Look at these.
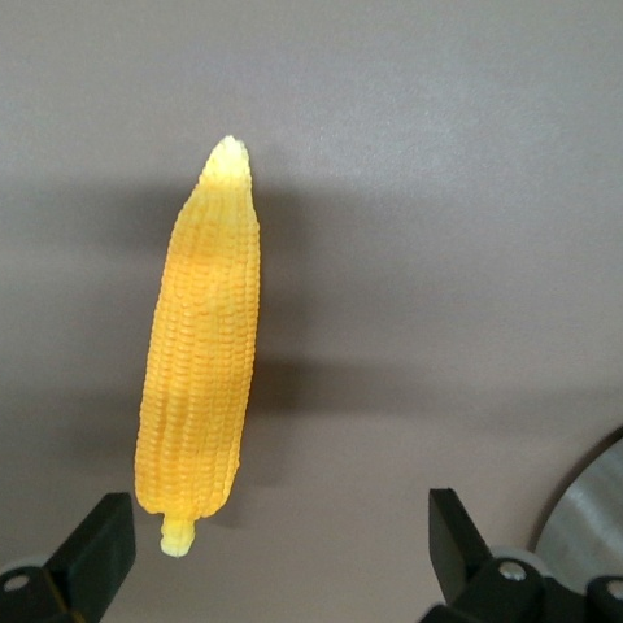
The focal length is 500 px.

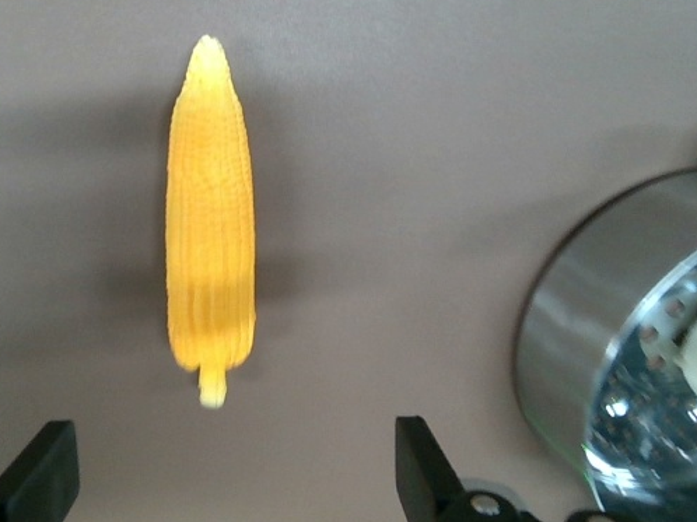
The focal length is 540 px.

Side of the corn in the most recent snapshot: left.
